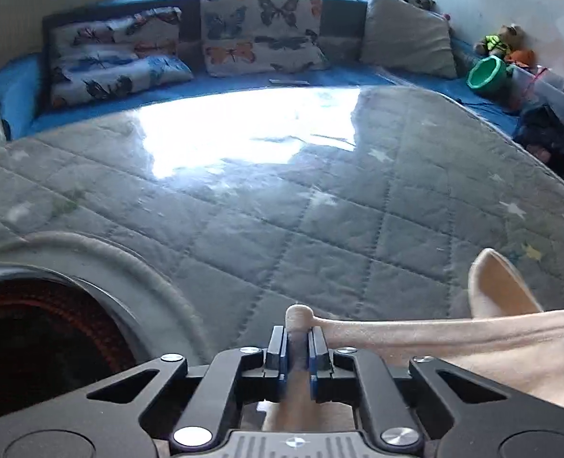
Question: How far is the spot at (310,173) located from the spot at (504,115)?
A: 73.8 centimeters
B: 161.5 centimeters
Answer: B

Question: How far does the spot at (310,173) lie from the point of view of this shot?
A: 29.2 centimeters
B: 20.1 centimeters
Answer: A

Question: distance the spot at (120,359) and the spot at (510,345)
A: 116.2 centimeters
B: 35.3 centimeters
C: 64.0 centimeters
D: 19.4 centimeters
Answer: D

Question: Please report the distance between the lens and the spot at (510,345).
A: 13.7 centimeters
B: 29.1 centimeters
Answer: A

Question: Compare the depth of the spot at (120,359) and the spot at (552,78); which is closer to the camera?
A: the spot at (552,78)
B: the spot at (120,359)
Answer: B

